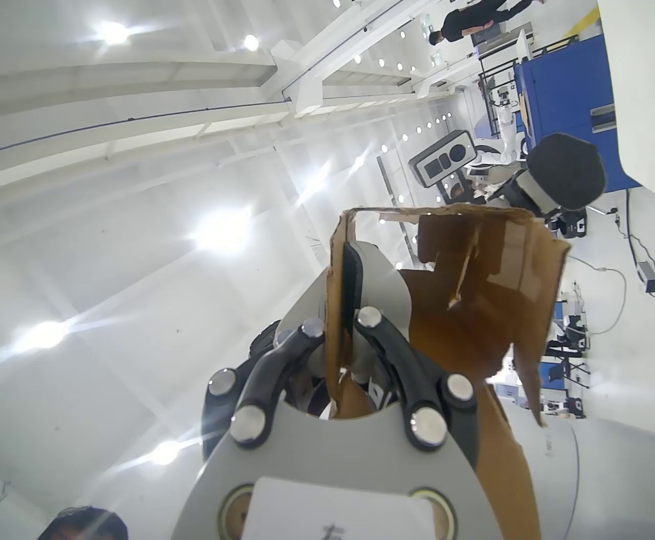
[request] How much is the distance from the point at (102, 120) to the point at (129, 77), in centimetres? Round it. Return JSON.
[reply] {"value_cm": 57}
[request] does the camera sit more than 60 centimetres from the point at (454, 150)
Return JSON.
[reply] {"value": false}
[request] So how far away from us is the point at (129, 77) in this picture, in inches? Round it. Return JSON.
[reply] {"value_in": 99}
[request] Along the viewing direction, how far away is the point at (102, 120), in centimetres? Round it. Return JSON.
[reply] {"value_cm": 251}
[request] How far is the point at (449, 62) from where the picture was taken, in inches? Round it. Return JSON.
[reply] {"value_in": 213}
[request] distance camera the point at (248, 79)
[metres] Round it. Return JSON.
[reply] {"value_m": 3.68}
